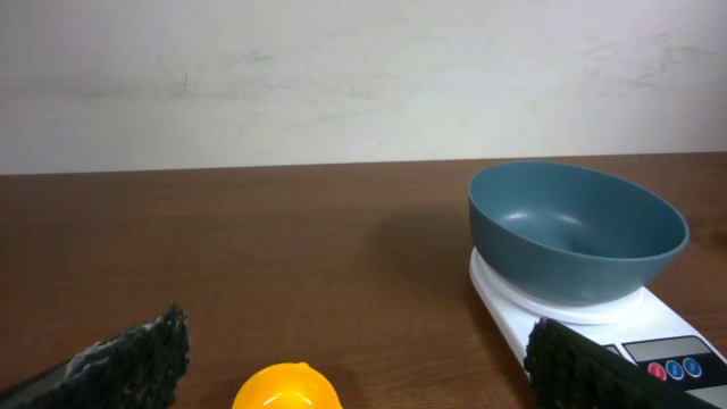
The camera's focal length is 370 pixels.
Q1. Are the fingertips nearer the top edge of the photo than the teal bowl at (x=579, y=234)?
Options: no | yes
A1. no

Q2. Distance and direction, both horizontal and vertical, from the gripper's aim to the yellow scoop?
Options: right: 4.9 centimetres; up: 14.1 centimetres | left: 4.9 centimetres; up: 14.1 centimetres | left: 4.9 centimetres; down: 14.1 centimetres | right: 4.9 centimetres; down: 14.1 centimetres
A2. left: 4.9 centimetres; down: 14.1 centimetres

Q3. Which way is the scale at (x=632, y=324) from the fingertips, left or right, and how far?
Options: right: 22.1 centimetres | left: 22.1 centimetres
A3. right: 22.1 centimetres

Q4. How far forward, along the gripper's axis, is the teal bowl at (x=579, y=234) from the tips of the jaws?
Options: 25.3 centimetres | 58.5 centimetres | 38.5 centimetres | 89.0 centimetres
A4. 25.3 centimetres

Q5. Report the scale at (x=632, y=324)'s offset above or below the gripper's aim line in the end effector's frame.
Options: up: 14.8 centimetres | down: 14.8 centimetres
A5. down: 14.8 centimetres

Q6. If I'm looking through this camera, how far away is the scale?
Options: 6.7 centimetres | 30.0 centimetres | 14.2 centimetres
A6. 30.0 centimetres

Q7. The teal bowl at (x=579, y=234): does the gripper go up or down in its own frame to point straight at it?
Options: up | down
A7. down

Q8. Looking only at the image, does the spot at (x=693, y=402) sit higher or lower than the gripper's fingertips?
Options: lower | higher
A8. lower

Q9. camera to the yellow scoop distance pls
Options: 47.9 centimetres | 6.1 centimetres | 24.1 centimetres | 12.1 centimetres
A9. 24.1 centimetres

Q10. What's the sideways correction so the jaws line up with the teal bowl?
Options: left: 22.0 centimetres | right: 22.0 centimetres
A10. right: 22.0 centimetres

